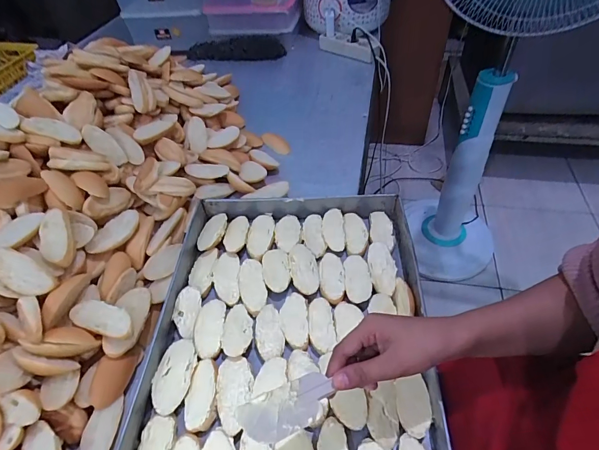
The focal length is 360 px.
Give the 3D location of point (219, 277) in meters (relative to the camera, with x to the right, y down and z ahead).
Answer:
(-0.128, 0.084, 0.573)

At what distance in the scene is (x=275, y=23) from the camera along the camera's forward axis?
1146mm

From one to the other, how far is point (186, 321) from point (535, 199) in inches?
61.22

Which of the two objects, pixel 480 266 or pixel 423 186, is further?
pixel 423 186

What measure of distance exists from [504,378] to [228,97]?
836 millimetres

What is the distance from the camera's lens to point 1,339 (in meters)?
0.445

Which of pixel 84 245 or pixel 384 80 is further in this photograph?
pixel 384 80

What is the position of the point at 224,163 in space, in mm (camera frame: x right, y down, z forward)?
(-156, -129, 745)

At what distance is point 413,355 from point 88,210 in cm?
54.2

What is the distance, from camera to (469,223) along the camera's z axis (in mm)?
1380

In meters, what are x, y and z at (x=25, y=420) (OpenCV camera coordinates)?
(-0.313, 0.222, 0.407)

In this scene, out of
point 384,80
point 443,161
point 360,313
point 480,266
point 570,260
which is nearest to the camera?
point 570,260

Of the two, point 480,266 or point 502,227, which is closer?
point 480,266

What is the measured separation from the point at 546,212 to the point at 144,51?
1585 millimetres

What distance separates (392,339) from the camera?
34.9 cm

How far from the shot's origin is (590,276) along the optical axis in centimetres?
37.0

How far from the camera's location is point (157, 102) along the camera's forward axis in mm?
795

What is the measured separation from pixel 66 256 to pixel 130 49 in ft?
1.876

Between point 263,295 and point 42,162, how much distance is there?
1.531 ft

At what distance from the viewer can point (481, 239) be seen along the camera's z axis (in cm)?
134.4

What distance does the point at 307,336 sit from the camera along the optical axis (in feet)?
1.634

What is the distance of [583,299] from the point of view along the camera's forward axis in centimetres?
37.1

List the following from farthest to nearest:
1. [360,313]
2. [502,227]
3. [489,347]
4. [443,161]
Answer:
[443,161] → [502,227] → [360,313] → [489,347]
